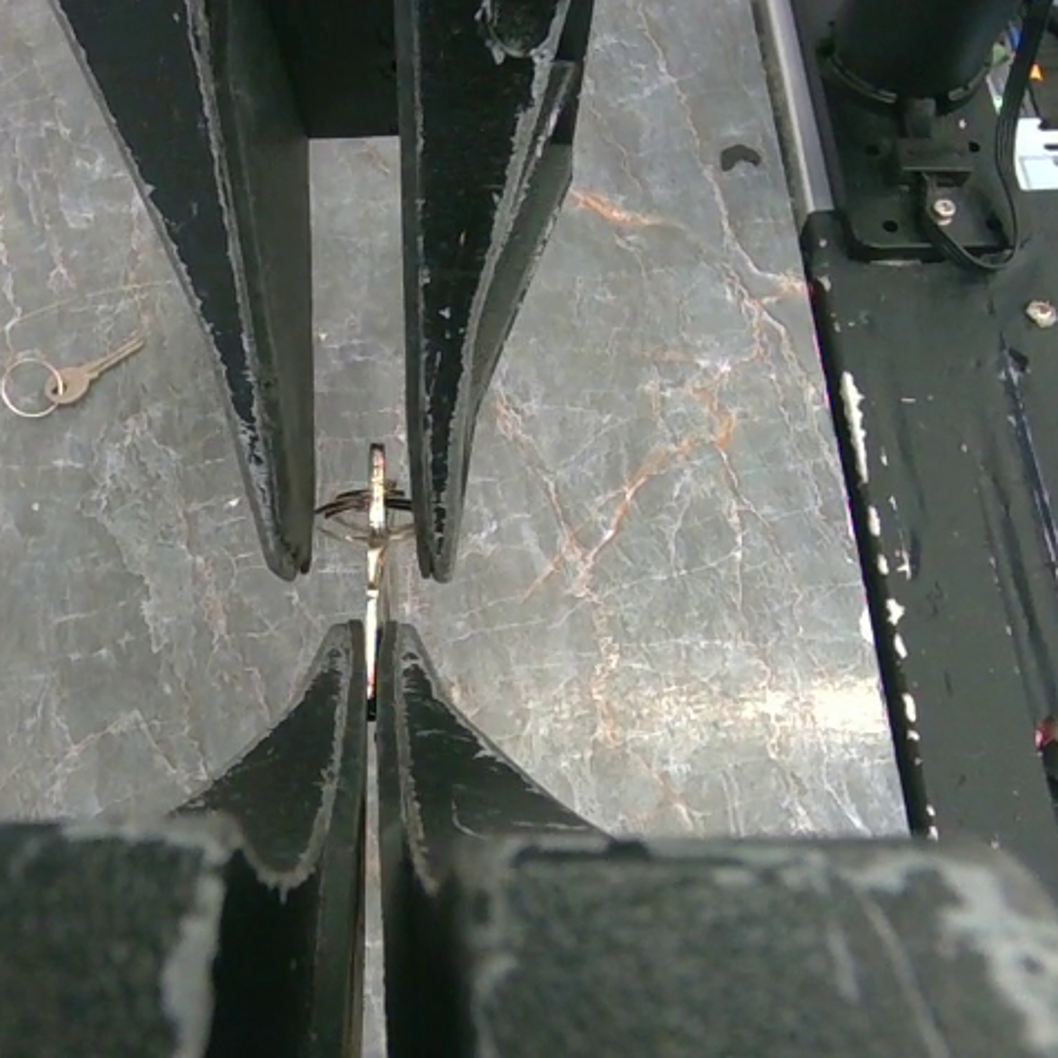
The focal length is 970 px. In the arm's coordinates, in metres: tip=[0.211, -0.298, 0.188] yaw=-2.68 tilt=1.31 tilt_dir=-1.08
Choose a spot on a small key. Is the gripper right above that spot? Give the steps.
Small key: pixel (67, 388)
Going straight down, the gripper lands at: (437, 812)
Gap right in the picture ≈ -0.140 m
Gap up in the picture ≈ 0.165 m
Picture right, in the arm's axes = (cos(yaw), sin(yaw)) = (cos(-2.68), sin(-2.68)) = (-0.895, -0.445)
Picture up, in the arm's axes = (-sin(yaw), cos(yaw)) = (0.445, -0.895)
Move = gap right · picture right + gap up · picture up = -0.140 · (-0.895, -0.445) + 0.165 · (0.445, -0.895) = (0.199, -0.085) m
Target = tip + move = (0.211, -0.298) + (0.199, -0.085) = (0.410, -0.383) m
Distance to move = √(0.199² + (-0.085)²) = 0.216 m
Lined up (within 0.02 m)? 0.216 ≥ 0.02, so no
